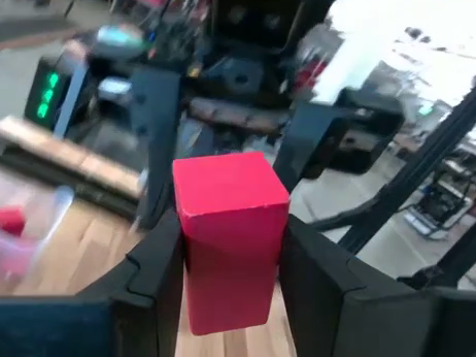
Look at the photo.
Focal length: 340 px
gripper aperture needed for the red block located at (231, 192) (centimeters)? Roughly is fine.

3 cm

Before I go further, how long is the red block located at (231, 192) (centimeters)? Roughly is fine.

6 cm

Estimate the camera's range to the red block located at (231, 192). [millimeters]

95 mm

